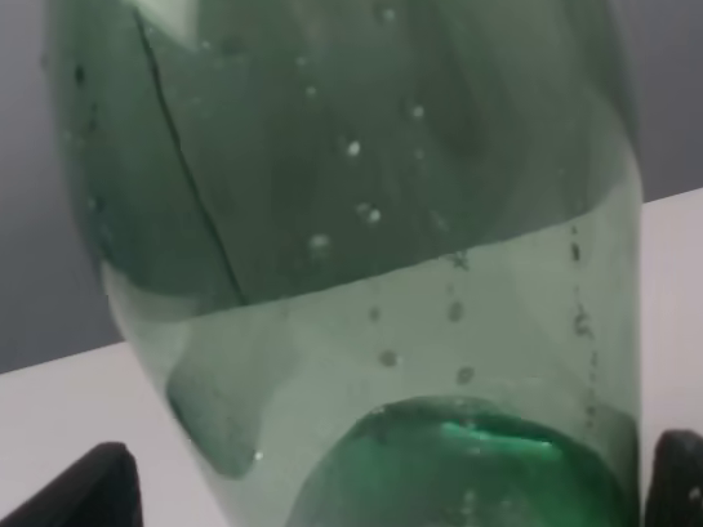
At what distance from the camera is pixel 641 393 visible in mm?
241

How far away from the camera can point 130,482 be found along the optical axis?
0.387 ft

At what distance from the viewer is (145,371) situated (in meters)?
0.302

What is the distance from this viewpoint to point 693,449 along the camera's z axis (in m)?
0.110

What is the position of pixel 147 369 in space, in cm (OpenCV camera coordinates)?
(-7.9, 4.1, 30.6)

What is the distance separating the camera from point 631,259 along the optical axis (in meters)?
0.301

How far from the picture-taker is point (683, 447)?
0.111 metres

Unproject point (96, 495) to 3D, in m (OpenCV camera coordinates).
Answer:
(-0.034, 0.031, 0.104)

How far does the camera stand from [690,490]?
0.345 feet

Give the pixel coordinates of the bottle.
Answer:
(369, 289)

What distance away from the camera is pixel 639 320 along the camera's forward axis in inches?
10.58
